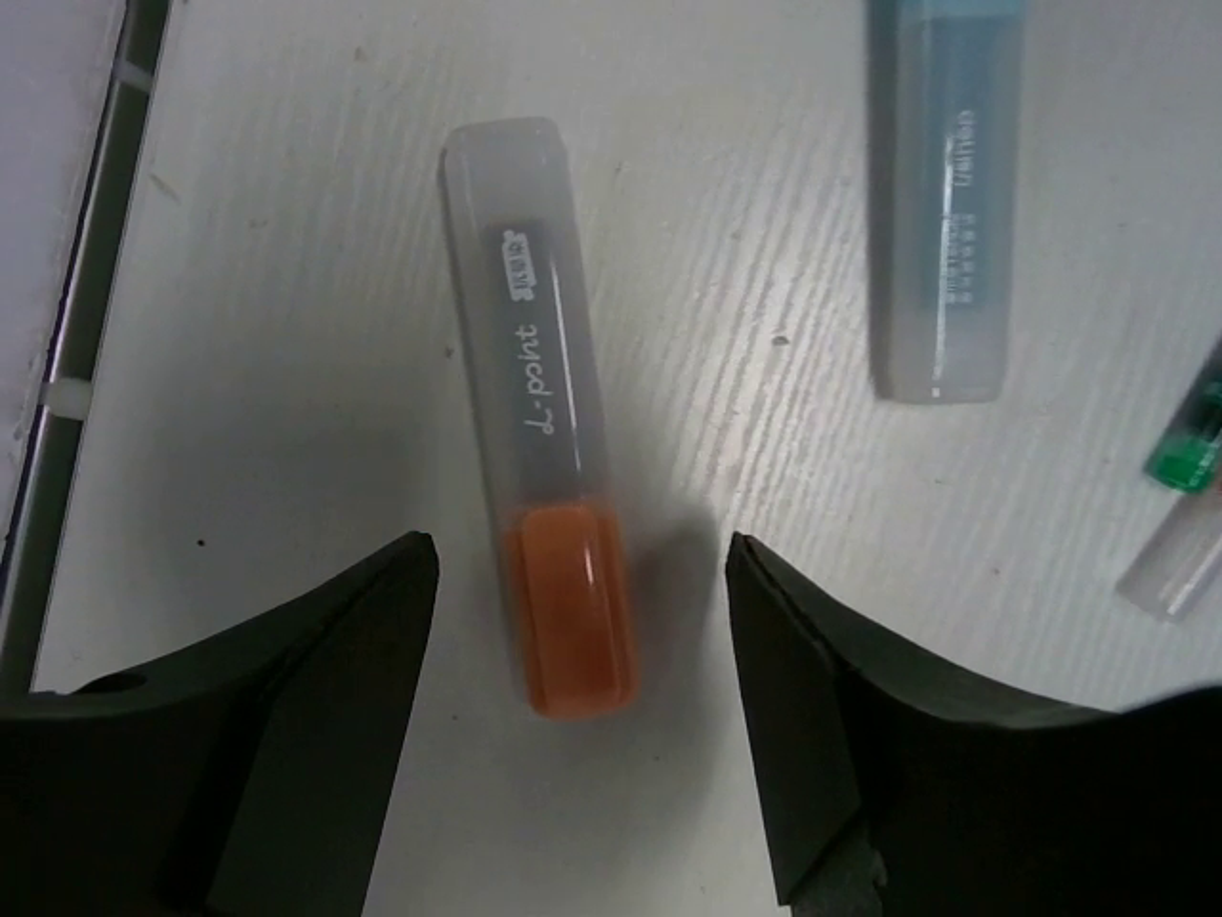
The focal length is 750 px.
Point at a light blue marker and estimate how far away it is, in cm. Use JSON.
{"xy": [961, 46], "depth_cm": 13.9}
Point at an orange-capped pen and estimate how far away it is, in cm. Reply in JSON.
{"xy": [524, 314], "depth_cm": 14.4}
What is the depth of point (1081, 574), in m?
0.168
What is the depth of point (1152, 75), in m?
0.156
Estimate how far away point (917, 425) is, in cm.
16.2
